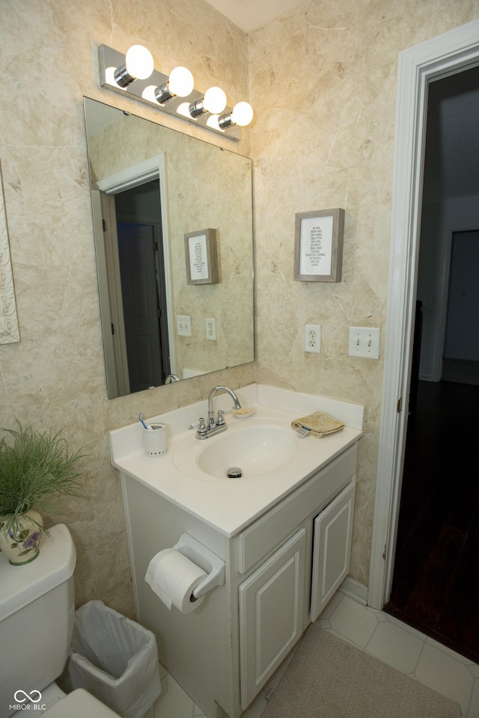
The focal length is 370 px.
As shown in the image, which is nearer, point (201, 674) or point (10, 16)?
point (10, 16)

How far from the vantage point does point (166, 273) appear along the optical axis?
1.41 m

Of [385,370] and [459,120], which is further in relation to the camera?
[459,120]

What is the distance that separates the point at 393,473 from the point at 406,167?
114cm

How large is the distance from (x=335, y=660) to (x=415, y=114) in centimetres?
199

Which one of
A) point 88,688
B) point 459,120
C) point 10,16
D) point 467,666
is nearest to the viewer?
point 10,16

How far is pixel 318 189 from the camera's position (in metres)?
1.48

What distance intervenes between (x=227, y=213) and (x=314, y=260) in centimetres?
45

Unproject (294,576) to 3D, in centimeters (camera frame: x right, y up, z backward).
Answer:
(19, -74, -125)

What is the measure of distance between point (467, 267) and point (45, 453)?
651 centimetres

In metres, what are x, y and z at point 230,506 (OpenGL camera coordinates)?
(-0.02, -0.41, -1.02)

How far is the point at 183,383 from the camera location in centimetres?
150

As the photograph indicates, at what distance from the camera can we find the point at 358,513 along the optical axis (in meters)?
1.60

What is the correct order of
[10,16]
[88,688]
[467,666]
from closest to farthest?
1. [10,16]
2. [88,688]
3. [467,666]

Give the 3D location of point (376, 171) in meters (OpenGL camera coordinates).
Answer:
(0.49, 0.67, -1.33)

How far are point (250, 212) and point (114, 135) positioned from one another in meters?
0.70

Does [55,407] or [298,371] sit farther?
[298,371]

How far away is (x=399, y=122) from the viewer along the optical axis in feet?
4.09

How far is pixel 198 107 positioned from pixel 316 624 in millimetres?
2114

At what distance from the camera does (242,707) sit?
3.71ft

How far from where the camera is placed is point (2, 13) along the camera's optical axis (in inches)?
36.3

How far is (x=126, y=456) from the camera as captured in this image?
1.31m

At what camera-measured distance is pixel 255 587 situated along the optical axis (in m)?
1.07
